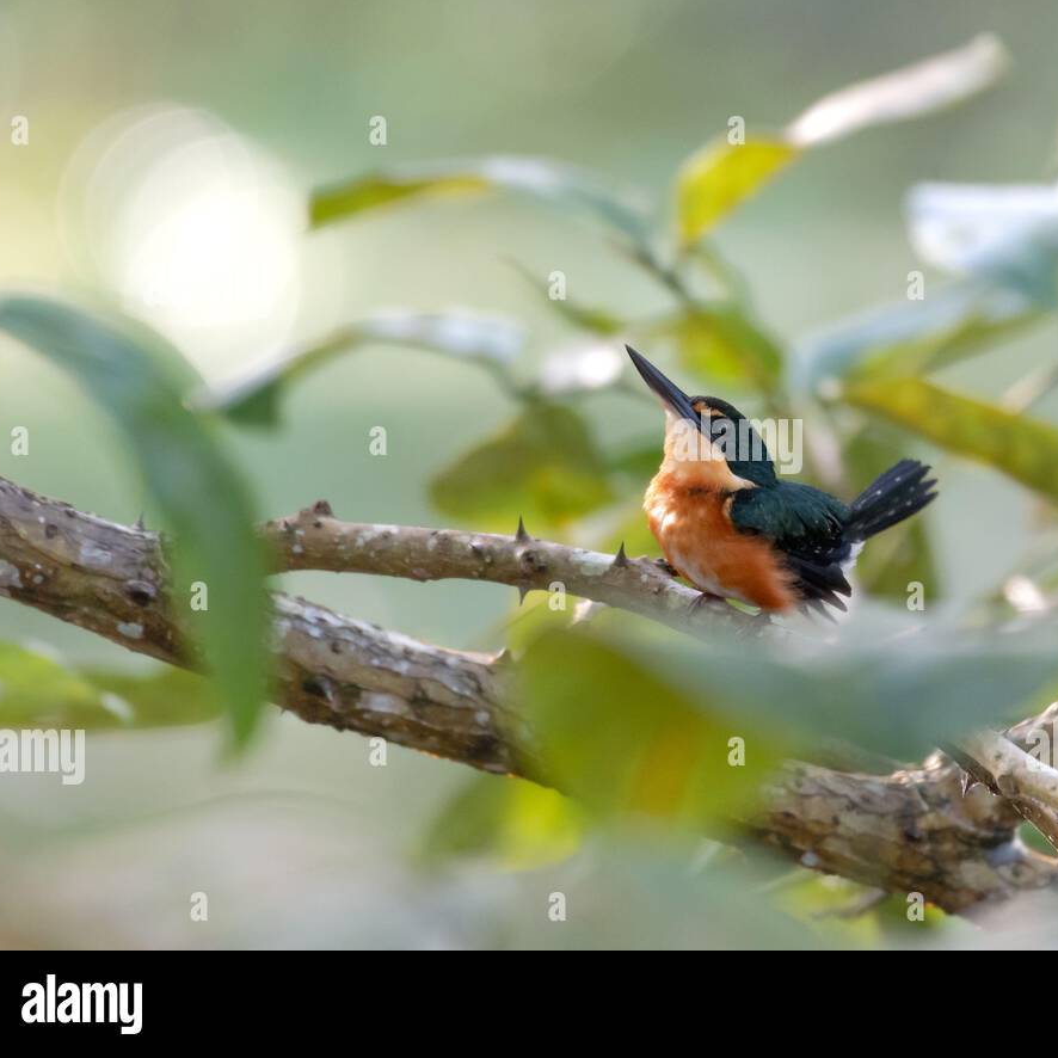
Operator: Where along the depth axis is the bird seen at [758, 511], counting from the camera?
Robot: About 69.8 centimetres.
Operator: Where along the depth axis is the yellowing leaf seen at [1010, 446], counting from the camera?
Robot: About 75.3 centimetres.
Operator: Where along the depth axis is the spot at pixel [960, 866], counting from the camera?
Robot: About 64.5 centimetres.
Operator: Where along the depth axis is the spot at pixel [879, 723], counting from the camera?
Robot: About 38.2 centimetres.
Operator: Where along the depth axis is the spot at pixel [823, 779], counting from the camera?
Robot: About 63.3 centimetres.
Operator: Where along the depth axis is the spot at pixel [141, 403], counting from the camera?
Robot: About 44.4 centimetres.
